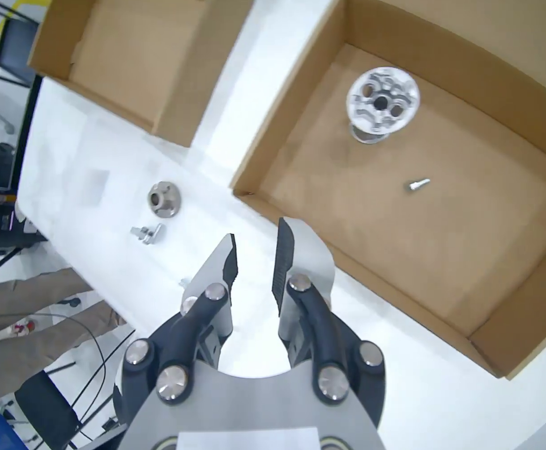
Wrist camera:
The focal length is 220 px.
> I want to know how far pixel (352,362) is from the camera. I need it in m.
0.068
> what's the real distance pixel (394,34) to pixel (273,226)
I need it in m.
0.236
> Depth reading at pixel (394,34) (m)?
0.187
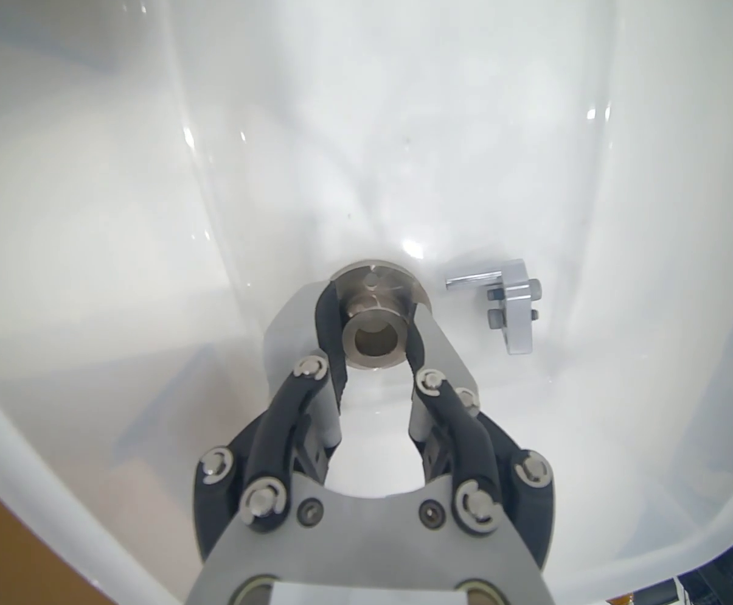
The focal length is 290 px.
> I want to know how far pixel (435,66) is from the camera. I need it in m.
0.104
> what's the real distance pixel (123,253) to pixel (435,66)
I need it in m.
0.145
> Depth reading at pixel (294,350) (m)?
0.105
